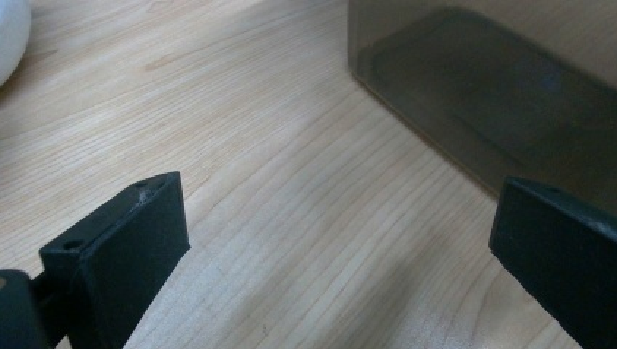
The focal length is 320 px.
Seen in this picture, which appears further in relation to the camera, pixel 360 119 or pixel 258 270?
pixel 360 119

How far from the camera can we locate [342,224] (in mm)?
142

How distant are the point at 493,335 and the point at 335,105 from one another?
12.9cm

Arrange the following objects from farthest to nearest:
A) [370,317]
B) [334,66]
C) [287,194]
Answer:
[334,66]
[287,194]
[370,317]

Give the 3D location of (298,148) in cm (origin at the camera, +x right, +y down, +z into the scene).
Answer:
(-0.5, -1.4, 16.4)

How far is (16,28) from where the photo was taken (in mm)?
164

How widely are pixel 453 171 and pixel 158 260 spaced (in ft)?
0.45

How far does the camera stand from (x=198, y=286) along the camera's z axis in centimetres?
12.7

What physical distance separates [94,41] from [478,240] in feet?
0.84

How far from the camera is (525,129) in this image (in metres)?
0.17

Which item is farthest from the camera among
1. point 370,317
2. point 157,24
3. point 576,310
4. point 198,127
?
point 157,24

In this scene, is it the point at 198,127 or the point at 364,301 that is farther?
the point at 198,127

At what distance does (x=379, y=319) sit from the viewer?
0.12 m

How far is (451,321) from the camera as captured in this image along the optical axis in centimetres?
12.2

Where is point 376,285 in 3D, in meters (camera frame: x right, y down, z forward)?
(0.028, 0.045, 0.129)

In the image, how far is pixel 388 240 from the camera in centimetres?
13.9

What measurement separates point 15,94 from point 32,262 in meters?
0.11

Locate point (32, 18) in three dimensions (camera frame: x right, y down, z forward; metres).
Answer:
(-0.192, -0.109, 0.220)

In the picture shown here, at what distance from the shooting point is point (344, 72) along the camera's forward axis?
7.71 inches

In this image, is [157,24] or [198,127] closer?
[198,127]

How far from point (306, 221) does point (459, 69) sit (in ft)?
0.46

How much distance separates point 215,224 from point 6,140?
0.12 meters

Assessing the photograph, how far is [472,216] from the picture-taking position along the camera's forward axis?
0.476ft
